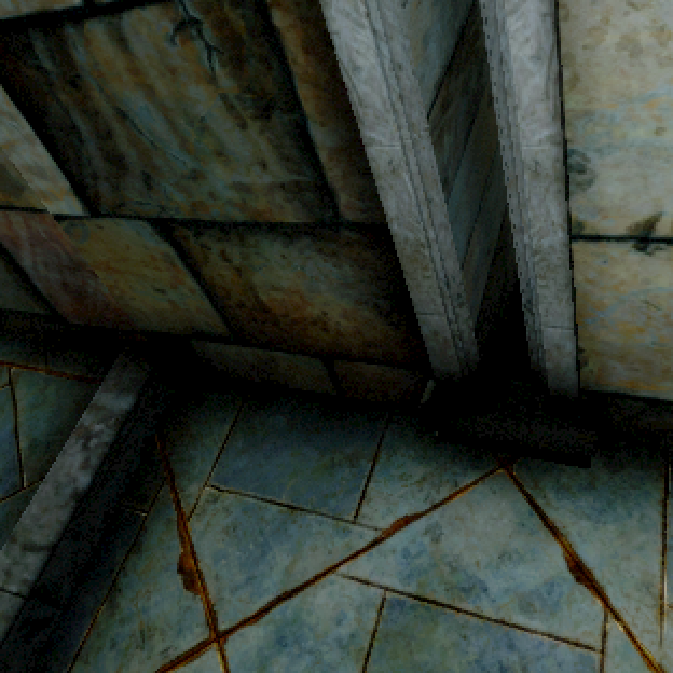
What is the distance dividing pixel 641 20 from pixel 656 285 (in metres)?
0.64

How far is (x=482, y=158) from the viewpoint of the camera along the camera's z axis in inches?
70.0

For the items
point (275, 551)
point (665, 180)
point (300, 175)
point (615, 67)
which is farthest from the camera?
point (275, 551)

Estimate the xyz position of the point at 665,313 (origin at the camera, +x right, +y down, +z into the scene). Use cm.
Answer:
(73, -6, 156)

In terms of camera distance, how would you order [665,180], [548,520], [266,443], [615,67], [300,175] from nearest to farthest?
[615,67], [665,180], [300,175], [548,520], [266,443]

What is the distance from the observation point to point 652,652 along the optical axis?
1756mm

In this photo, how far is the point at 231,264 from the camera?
1.98m

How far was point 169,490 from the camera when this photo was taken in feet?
7.81

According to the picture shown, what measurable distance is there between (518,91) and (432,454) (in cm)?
130

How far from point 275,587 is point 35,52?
1.57 m

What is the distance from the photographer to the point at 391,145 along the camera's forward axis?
53.2 inches

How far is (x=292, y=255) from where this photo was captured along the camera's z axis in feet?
6.06

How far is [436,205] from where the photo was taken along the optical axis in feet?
4.98

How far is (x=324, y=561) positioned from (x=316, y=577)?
47 millimetres

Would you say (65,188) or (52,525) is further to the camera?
(52,525)

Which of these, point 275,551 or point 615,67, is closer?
point 615,67

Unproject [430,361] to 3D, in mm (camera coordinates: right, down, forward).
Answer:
(261, 54, 1965)

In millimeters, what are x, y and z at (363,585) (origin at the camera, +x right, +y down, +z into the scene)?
(72, 666, 2028)

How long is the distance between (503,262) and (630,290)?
644mm

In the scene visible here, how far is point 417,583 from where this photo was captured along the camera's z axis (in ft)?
6.53

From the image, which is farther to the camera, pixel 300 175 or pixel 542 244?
pixel 300 175

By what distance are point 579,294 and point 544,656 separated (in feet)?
2.92

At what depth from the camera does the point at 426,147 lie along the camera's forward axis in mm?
1391
